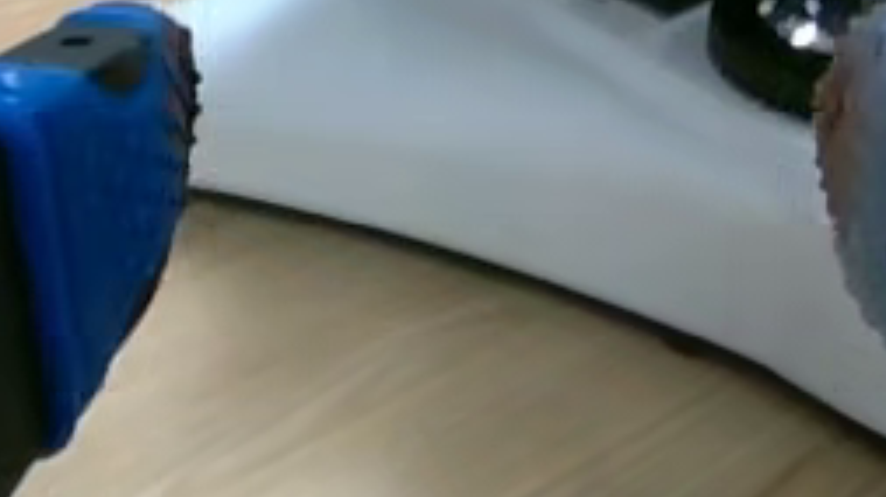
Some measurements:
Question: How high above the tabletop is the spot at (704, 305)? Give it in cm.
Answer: Its height is 2.8 cm.

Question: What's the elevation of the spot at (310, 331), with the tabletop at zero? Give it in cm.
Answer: It's 0.0 cm up.

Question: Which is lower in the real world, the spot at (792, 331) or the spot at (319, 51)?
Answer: The spot at (792, 331) is lower.

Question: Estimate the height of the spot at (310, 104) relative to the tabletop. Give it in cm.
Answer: It's 4.6 cm up.

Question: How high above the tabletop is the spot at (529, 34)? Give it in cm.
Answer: It's 6.6 cm up.

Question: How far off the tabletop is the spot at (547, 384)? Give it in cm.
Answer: Its height is 0.0 cm.

